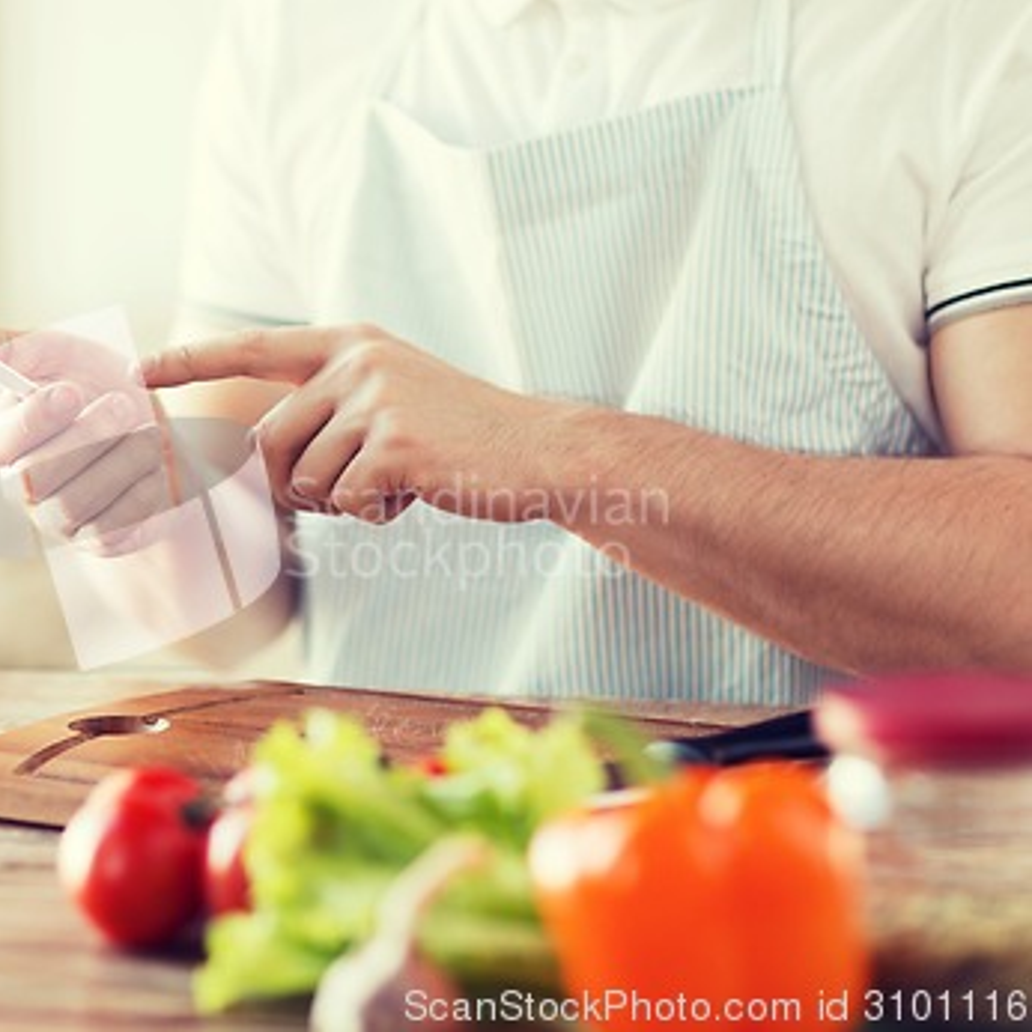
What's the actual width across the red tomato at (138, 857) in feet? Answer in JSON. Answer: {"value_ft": 0.2}
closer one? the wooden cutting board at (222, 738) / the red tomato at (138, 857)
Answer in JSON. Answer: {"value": "red tomato"}
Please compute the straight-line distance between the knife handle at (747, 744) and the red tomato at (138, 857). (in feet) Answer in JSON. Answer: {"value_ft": 0.9}
